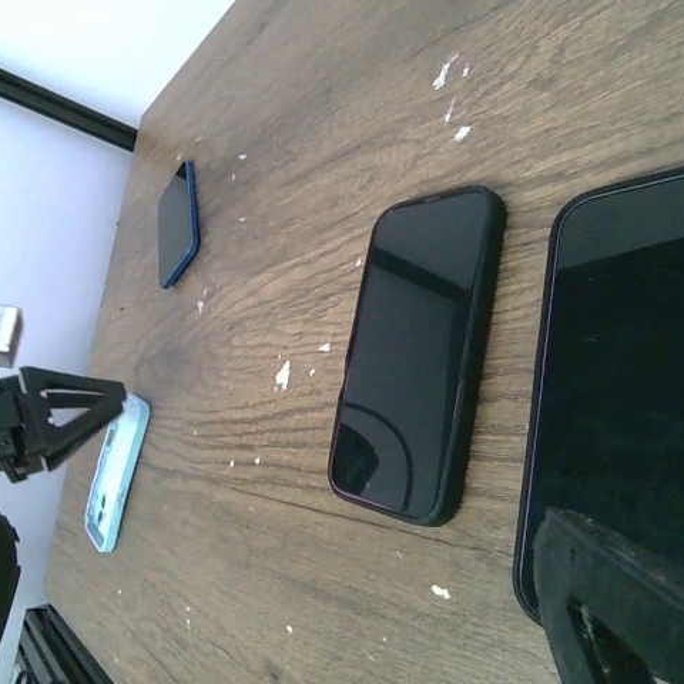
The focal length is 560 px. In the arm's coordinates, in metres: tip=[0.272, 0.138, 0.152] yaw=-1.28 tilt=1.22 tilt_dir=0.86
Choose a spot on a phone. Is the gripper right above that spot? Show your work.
Phone: at (416, 348)
Going straight down, the gripper lands at: (661, 580)
Gap right in the image: about -0.067 m
Gap up in the image: about 0.101 m
Image right, in the arm's axes = (cos(yaw), sin(yaw)) = (cos(-1.28), sin(-1.28)) = (0.287, -0.958)
Image up, in the arm's axes = (-sin(yaw), cos(yaw)) = (0.958, 0.287)
Move = gap right * image right + gap up * image up = -0.067 * (0.287, -0.958) + 0.101 * (0.958, 0.287) = (0.078, 0.093) m
Target = tip + move = (0.272, 0.138) + (0.078, 0.093) = (0.350, 0.231) m
Distance to move = sqrt(0.078^2 + 0.093^2) = 0.121 m
Lined up (within 0.02 m)? 0.121 >= 0.02, so no
